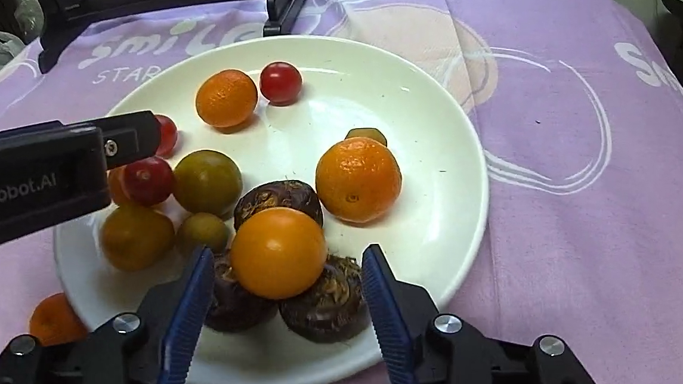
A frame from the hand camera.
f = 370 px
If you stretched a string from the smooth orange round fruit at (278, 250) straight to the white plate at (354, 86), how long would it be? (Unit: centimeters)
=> 16.3
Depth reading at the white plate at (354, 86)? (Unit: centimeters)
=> 26.2
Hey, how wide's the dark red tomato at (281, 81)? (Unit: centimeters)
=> 3.0
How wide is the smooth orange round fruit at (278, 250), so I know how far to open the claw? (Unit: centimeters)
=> 3.7
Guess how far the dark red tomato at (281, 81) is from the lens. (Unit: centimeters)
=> 25.7
